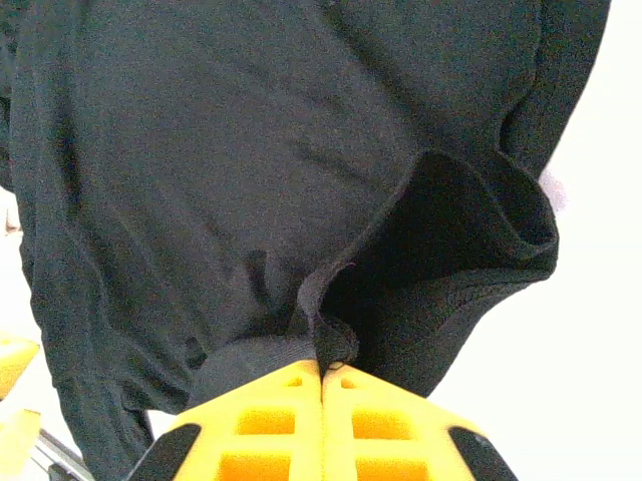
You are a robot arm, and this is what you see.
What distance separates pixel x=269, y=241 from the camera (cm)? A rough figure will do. 25 centimetres
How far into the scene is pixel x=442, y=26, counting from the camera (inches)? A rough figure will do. 7 inches
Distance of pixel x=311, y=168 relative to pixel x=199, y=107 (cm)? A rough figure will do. 12 centimetres
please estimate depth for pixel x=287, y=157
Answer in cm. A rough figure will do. 24 centimetres
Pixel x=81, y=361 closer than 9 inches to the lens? no
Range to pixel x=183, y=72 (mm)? 298 millimetres
